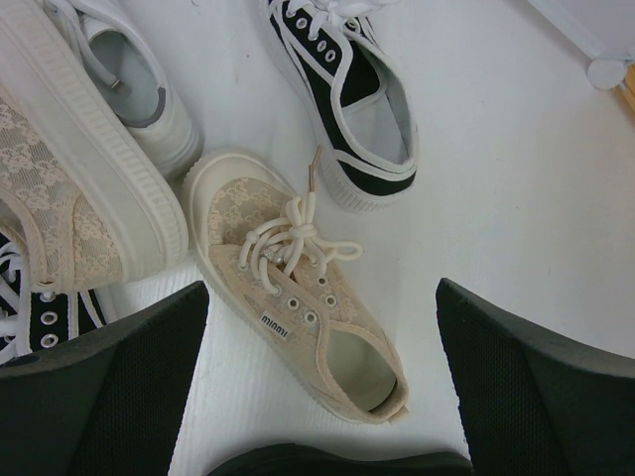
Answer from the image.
<question>camera frame is x forward, y left, z up. where is the white sneaker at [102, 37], in mm?</question>
<answer>(280, 160, 148)</answer>
